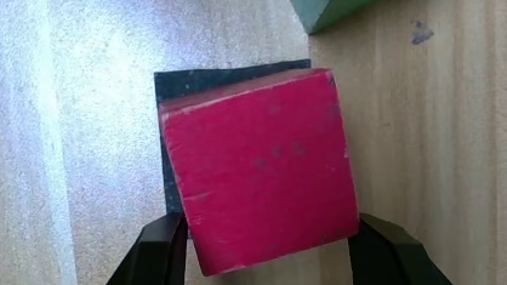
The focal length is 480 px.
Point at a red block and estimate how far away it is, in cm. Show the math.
Position in the image: (258, 154)
Edges: (179, 191), (346, 148)
Span in the image = √((346 - 179)² + (191 - 148)²) = 172 px
True span ≈ 4.0 cm
Distance = focal length × true span / span in the image = 480 × 4.0 / 172 = 11.2 cm
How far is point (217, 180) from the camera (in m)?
0.112
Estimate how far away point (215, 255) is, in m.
0.117
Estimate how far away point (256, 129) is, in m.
0.109
